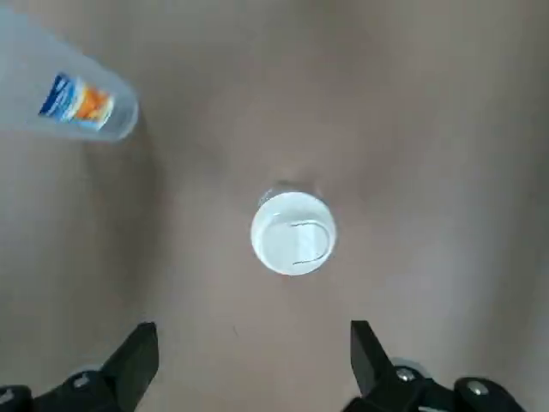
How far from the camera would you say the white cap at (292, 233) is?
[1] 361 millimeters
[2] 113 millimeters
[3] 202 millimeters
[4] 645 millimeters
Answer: 3
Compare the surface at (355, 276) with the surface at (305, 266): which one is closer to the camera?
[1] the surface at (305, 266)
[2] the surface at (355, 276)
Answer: 1
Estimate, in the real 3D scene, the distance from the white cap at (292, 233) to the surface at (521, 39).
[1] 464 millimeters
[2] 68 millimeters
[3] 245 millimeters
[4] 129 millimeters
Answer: 1
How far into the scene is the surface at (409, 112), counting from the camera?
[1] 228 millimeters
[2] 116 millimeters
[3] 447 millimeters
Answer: 3
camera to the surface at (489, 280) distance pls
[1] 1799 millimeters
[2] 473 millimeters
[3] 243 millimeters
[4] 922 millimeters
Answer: 2
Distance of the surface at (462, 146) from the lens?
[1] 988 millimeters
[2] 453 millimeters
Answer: 2
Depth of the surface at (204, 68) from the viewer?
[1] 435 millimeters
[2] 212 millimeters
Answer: 1
